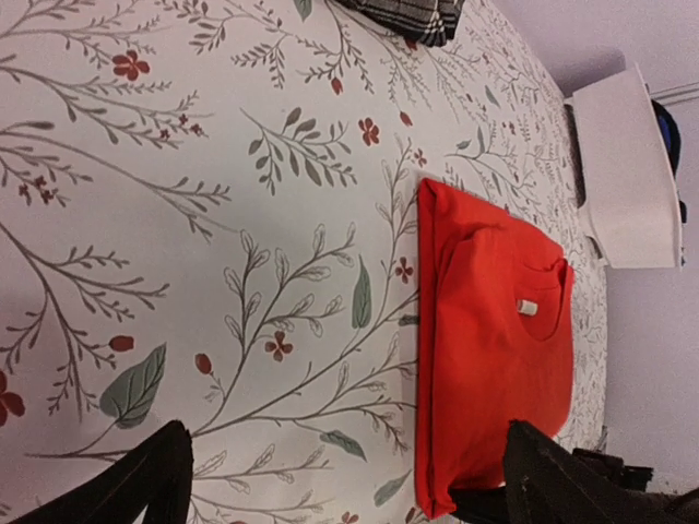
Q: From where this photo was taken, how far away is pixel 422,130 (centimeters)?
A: Roughly 23.4 centimeters.
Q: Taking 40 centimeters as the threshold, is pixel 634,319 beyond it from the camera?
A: Yes.
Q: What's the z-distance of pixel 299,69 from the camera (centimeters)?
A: It's 17.0 centimeters away.
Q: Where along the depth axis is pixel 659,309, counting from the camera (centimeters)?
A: It's 59.1 centimeters away.
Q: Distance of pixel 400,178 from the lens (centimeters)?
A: Pixel 400,178 sits about 21.1 centimeters away.
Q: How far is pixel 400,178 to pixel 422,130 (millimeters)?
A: It's about 49 millimeters.
